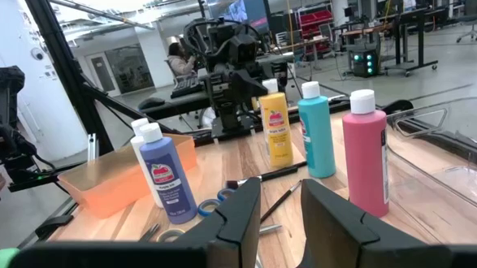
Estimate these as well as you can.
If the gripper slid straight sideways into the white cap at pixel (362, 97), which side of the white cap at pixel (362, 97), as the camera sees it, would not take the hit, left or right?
right
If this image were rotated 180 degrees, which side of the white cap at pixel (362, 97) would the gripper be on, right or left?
right
